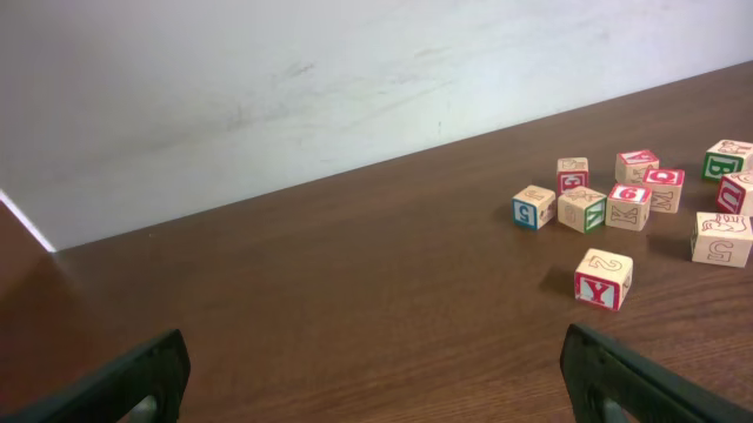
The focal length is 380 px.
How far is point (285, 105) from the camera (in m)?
0.588
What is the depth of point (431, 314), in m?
0.325
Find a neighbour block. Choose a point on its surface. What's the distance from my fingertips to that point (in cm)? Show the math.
Where the fingertips would meet: pixel (374, 347), depth ≈ 9.5 cm
Neighbour block: pixel (722, 234), depth ≈ 28.2 cm
Ahead = object depth - fingertip depth = 28.2 - 9.5 = 18.7 cm
Right of the fingertips ≈ 25.8 cm
Down from the fingertips ≈ -1.7 cm
Distance = sqrt(ahead^2 + right^2 + down^2) = sqrt(18.7^2 + 25.8^2 + (-1.7)^2) = 31.9 cm
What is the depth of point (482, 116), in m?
0.624
